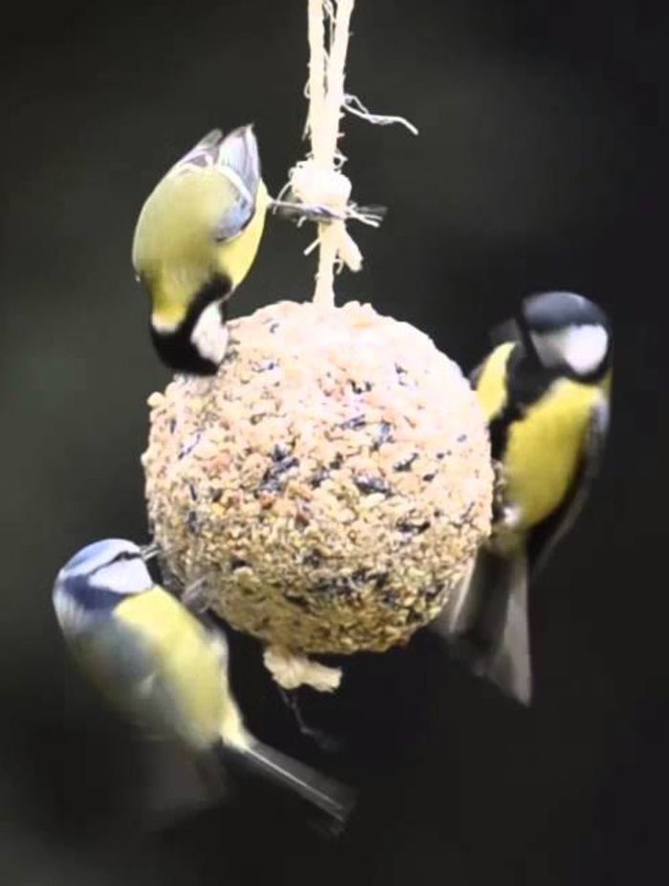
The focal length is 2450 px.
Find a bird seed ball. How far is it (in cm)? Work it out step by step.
Location: (320, 479)
Endpoints: (266, 307), (377, 649)
Size in the image = sqrt((377 - 266)^2 + (649 - 307)^2) = 360 px
Real size: about 10.8 cm
Depth = focal length * real size / size in the image = 2450 * 10.8 / 360 = 73.5 cm
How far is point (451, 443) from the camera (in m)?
0.744
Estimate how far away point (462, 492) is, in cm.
74.7
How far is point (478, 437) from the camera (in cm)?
75.7
